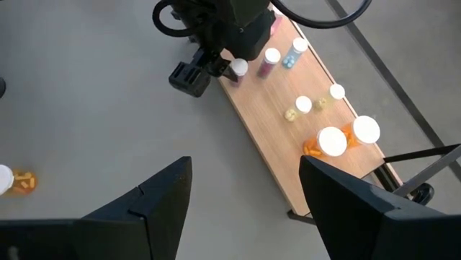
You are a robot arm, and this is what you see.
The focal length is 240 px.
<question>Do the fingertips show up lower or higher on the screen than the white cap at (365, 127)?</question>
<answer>lower</answer>
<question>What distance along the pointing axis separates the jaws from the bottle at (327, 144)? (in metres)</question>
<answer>0.222 metres</answer>
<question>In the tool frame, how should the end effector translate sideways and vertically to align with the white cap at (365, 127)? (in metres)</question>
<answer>right by 0.203 metres; down by 0.069 metres</answer>
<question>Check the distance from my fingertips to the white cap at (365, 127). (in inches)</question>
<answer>12.9 inches</answer>
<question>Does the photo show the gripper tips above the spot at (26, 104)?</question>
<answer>no</answer>
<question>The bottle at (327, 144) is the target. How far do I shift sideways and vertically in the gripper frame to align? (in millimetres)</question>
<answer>right by 135 millimetres; down by 87 millimetres</answer>
